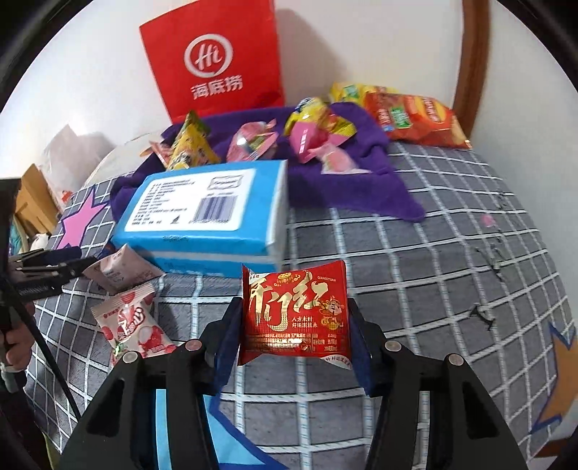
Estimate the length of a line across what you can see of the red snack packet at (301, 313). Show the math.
True size ≈ 5.0 cm
Edges: (243, 311), (348, 315)
Size in pixels = √((348 - 243)² + (315 - 311)²) = 105 px
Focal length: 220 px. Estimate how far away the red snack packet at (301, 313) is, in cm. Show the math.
Depth = focal length · true size / size in pixels = 220 · 5.0 / 105 = 10.5 cm
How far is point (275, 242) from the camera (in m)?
0.145
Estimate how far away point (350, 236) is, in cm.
20.1
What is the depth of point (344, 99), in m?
0.329
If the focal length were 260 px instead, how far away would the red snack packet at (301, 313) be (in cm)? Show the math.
Depth = focal length · true size / size in pixels = 260 · 5.0 / 105 = 12.4 cm
